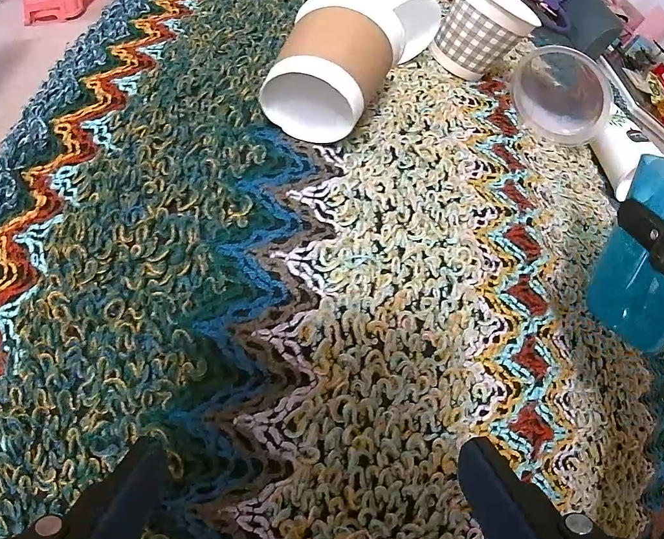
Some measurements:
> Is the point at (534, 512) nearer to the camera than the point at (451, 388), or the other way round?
the point at (534, 512)
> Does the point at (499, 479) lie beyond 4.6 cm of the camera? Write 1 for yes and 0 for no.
1
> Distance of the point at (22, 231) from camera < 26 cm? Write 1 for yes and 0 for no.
1
